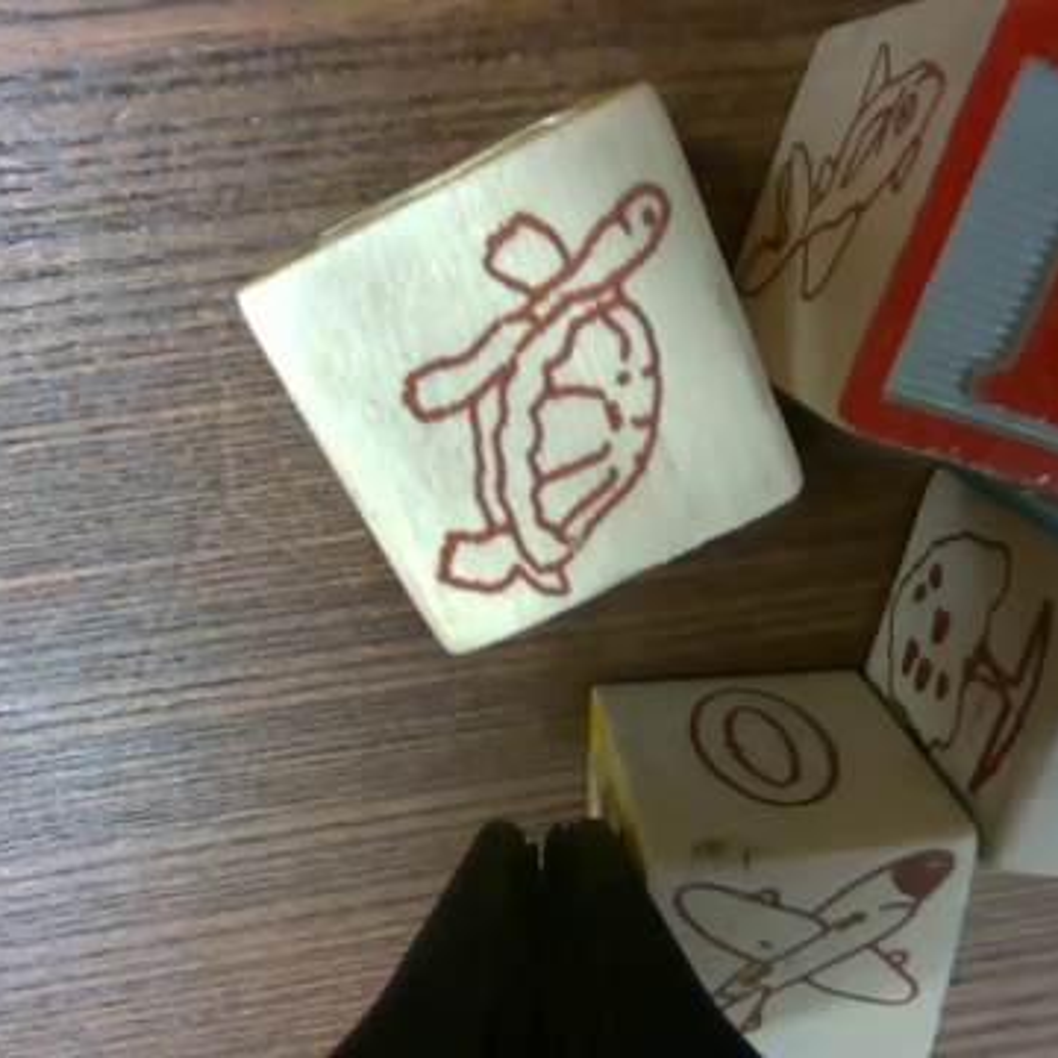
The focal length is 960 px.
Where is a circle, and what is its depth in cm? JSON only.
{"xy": [762, 739], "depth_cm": 9.9}
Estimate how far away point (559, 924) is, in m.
0.072
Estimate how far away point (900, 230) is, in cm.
6.3
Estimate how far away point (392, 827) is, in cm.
11.2
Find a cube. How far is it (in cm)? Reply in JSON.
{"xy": [774, 797], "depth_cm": 9.0}
